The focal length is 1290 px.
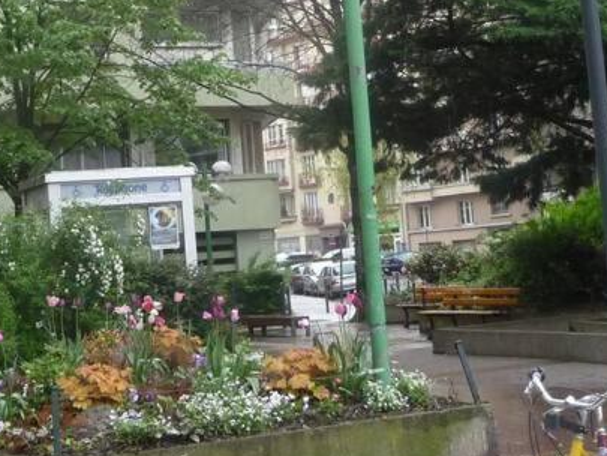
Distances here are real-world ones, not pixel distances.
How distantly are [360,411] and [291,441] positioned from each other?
792mm

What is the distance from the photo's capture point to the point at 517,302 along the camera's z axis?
862 inches

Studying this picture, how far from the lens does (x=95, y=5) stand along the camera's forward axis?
22728mm

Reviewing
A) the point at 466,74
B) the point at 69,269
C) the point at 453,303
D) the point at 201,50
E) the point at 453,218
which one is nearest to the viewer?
the point at 69,269

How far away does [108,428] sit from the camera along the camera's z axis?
26.6 feet

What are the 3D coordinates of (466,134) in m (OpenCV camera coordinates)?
(2.41, -1.40, 19.31)

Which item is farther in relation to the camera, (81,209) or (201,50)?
(201,50)

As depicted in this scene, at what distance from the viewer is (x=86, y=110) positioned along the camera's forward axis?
23.7m

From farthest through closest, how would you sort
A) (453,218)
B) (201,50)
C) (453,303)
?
(453,218) → (201,50) → (453,303)

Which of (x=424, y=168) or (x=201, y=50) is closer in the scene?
(x=424, y=168)

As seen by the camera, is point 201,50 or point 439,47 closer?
point 439,47

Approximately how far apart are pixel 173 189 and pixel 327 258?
41635 millimetres

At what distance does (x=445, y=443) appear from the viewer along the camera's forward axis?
913 cm

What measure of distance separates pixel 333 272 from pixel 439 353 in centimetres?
2942

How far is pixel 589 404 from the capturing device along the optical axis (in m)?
4.79

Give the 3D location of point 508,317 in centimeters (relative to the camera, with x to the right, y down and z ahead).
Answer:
(336, 146, 2159)

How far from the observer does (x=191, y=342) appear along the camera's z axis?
9717 mm

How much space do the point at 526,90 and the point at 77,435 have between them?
11.3 metres

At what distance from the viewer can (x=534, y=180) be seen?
818 inches

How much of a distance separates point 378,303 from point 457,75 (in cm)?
865

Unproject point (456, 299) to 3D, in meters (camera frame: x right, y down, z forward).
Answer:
(2.57, 1.19, 22.12)

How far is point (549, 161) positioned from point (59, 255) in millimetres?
10362

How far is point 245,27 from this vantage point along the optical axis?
2956 centimetres
